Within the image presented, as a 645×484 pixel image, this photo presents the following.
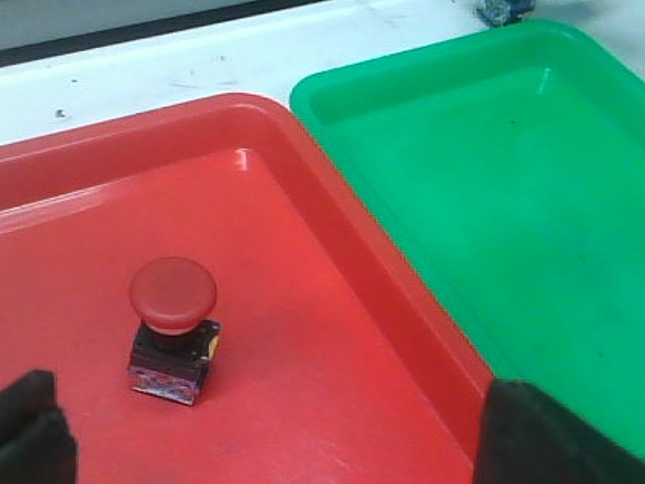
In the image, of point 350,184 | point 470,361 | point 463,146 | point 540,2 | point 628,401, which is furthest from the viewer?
point 540,2

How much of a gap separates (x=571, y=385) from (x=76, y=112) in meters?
0.353

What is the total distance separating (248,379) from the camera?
38.9cm

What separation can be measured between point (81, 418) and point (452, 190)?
27.6 centimetres

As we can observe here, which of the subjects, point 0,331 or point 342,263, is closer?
point 0,331

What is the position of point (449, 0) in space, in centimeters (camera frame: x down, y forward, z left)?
(-20.7, 66.3, -10.8)

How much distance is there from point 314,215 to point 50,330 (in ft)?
0.543

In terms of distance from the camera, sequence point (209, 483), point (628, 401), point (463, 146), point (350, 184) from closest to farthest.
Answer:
point (209, 483)
point (628, 401)
point (350, 184)
point (463, 146)

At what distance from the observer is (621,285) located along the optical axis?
1.550ft

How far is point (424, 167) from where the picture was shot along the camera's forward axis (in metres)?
0.518

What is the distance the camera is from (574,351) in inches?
17.11

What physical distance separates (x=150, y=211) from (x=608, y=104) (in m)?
0.353

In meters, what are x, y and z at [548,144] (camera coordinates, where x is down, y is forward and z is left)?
(-0.069, 0.552, -0.160)

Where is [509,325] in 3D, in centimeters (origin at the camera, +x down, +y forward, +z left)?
(4.8, 44.0, -10.7)

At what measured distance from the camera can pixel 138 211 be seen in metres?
0.452

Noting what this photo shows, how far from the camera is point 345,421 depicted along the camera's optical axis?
1.253ft

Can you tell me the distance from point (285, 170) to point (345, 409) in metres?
0.163

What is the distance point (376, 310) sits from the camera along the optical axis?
42.2cm

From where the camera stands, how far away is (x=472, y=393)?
373mm

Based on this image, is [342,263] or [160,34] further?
[160,34]

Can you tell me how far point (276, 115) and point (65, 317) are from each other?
0.184 meters

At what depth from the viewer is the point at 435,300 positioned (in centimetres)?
40.5

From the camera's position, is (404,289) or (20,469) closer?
(20,469)
